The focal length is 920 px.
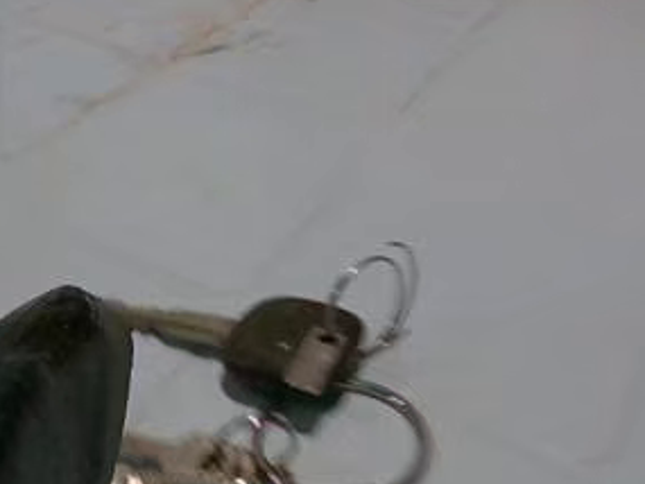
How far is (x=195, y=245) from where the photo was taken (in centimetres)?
27.4

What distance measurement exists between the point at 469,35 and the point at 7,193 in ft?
0.71

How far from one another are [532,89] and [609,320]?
15.0 centimetres

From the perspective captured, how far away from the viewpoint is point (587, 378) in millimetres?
225

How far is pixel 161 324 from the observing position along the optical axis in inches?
9.47

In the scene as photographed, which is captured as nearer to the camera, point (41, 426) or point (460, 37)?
point (41, 426)

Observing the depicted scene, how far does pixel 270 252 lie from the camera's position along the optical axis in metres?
0.27

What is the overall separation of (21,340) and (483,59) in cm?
33.5

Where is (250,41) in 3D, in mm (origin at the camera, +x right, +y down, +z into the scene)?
(-31, -87, 406)

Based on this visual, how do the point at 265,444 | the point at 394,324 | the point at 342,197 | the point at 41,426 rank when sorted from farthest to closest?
1. the point at 342,197
2. the point at 394,324
3. the point at 265,444
4. the point at 41,426

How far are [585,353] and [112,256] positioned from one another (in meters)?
0.14

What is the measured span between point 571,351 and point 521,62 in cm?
19.0

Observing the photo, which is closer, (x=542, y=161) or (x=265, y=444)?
(x=265, y=444)

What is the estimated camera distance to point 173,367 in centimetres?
22.8

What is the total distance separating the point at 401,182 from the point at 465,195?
22mm

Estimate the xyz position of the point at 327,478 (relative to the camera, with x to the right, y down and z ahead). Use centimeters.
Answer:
(0.1, 5.2, 19.7)

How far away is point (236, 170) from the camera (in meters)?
0.31

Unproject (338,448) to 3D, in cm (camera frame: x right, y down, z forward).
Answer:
(0.4, 4.7, 20.5)

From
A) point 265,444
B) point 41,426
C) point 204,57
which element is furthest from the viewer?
point 204,57

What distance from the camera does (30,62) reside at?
387 millimetres

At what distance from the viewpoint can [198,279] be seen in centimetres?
26.0

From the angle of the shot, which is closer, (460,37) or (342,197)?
(342,197)

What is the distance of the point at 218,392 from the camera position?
220 mm
